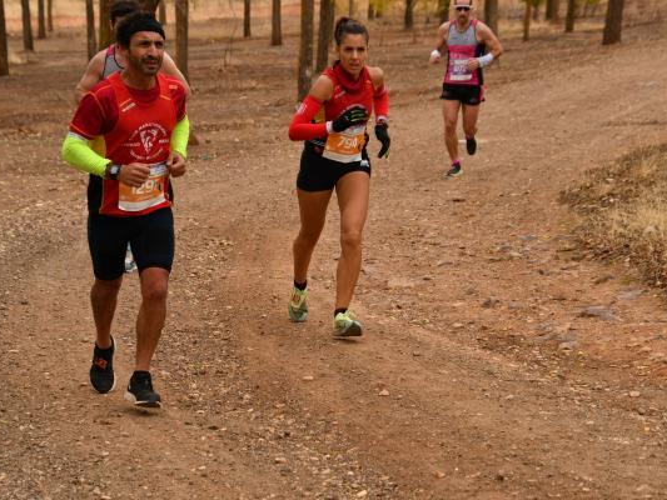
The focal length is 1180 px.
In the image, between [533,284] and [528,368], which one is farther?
[533,284]

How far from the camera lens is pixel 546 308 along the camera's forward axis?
9232 mm

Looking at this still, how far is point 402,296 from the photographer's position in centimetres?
983

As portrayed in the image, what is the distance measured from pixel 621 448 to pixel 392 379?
5.39 ft

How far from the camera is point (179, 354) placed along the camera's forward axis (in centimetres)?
802

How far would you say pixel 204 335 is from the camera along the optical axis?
8.49 meters

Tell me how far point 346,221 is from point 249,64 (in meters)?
28.0

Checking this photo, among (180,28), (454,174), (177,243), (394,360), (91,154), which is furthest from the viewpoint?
(180,28)

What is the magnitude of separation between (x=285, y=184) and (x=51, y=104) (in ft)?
44.1

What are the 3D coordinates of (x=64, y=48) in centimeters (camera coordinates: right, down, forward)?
(-1146, -861, 5019)

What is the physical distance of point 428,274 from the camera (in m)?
10.5

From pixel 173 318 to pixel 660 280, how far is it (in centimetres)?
377

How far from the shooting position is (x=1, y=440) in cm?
619

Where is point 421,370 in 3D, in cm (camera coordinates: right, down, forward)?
(56, 77, 751)

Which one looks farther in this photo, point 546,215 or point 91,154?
point 546,215

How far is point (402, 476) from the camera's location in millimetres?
5839

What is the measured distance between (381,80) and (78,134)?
267cm

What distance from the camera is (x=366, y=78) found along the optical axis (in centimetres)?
807

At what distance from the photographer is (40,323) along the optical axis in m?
8.64

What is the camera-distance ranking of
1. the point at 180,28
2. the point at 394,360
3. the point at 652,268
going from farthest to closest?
the point at 180,28
the point at 652,268
the point at 394,360

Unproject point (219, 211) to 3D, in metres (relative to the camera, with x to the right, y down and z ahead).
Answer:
(-1.28, -0.43, 13.26)

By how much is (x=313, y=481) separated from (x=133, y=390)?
133 centimetres

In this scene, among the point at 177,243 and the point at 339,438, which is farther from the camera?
the point at 177,243
